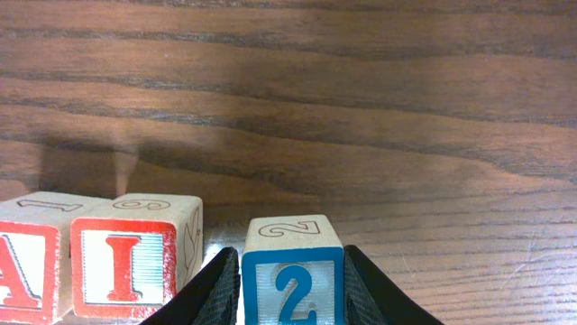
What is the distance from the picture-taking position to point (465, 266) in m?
0.12

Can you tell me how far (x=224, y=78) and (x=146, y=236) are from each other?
0.195 feet

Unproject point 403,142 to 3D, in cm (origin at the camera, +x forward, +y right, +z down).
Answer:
(11.2, 4.5, -0.7)

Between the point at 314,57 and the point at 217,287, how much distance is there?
0.269 ft

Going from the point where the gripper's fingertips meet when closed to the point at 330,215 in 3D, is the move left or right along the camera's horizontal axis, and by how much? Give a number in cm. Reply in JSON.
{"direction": "right", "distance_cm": 1.8}

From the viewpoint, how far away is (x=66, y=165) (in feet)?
0.35

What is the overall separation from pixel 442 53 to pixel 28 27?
149mm

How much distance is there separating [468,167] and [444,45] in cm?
4.7

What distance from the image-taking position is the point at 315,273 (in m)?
0.08

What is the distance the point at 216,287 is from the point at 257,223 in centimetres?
3.5

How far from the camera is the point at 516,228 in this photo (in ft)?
0.39

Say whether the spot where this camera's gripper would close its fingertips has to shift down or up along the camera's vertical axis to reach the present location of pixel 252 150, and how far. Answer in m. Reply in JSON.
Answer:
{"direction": "up", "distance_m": 0.039}

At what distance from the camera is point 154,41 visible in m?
0.10

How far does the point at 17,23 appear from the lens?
0.335 ft

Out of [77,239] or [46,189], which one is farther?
[46,189]

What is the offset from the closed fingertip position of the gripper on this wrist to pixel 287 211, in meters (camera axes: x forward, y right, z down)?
(0.018, 0.001, -0.015)

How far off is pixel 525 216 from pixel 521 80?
0.05 metres

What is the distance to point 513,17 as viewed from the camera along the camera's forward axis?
0.353ft

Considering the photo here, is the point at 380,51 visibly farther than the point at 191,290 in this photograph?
Yes

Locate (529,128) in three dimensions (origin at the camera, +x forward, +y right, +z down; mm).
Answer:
(113, 95, -13)

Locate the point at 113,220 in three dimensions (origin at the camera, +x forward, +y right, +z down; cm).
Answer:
(8.1, -4.8, 1.6)

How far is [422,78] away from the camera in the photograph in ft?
0.36

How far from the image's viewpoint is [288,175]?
0.366 feet

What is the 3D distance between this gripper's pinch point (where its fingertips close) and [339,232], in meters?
0.03

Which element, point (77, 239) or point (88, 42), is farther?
point (88, 42)
